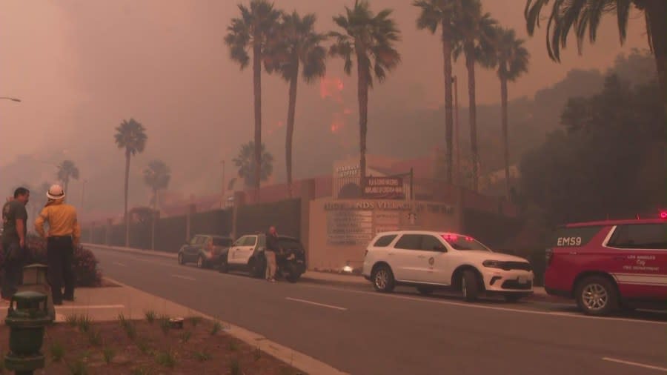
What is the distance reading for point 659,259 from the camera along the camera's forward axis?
463 inches

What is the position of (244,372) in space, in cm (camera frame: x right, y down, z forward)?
(-90, 189, 639)

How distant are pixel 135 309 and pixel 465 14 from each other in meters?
35.6

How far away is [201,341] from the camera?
7.84 meters

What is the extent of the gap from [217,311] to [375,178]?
16.8 metres

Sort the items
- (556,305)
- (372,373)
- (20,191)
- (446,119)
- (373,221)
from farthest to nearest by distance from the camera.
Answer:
(446,119)
(373,221)
(556,305)
(20,191)
(372,373)

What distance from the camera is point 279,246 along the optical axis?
2225 centimetres

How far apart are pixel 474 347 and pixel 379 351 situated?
4.53ft

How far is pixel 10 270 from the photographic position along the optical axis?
32.8 feet

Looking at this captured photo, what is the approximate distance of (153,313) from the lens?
29.8ft

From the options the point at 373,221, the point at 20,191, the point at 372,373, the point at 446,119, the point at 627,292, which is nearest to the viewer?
the point at 372,373

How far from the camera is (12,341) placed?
4414mm

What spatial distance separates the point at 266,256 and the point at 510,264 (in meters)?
9.43

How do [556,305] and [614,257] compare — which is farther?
[556,305]

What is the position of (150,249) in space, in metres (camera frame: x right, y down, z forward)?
(-16.90, 5.70, 57.62)

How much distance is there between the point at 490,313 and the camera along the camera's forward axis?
12719 mm

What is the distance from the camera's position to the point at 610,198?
34.2 meters

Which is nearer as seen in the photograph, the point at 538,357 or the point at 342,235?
the point at 538,357

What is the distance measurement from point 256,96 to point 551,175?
23382 millimetres

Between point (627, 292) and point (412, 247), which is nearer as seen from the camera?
point (627, 292)

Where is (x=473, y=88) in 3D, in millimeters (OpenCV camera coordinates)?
(10038, -7109, 44938)

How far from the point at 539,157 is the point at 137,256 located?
29.4 metres

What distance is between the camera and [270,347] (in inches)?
316
